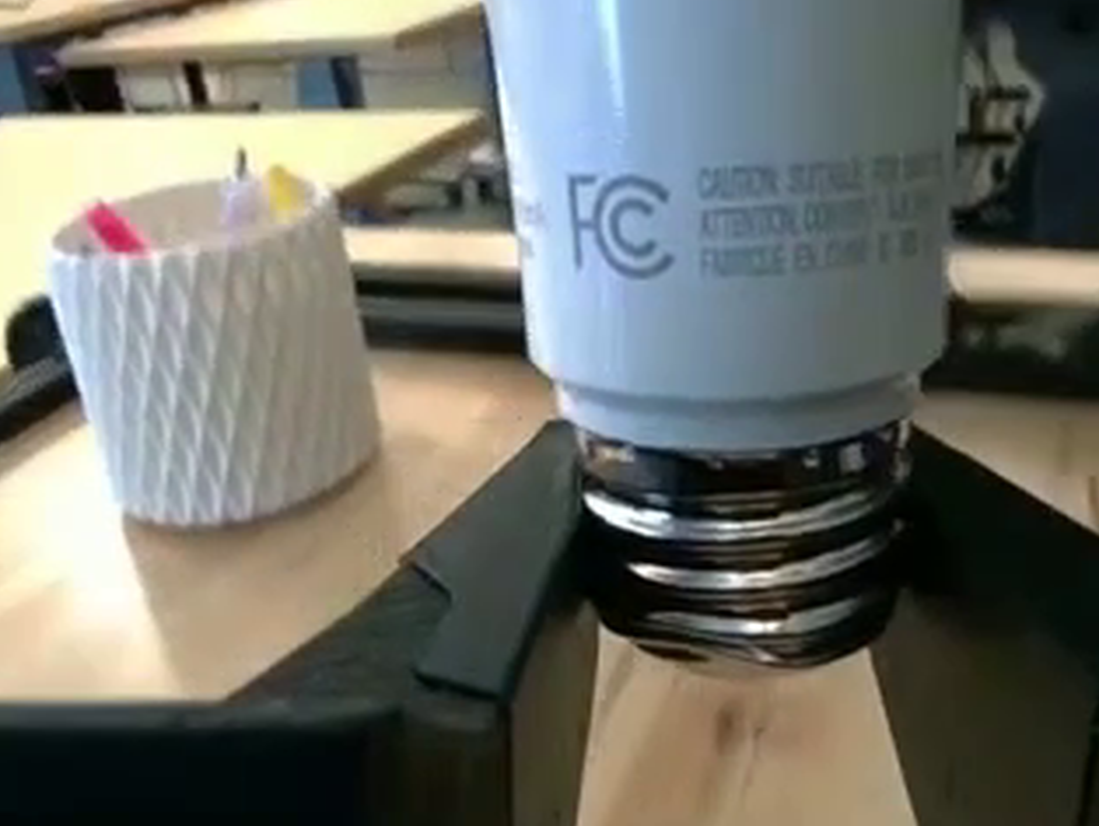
Jaw opening for the white ribbed cup at <208, 323>? Answer: about 4.4 in
So how far away from us is the white ribbed cup at <208, 323> in this picture? Answer: about 17.0 in
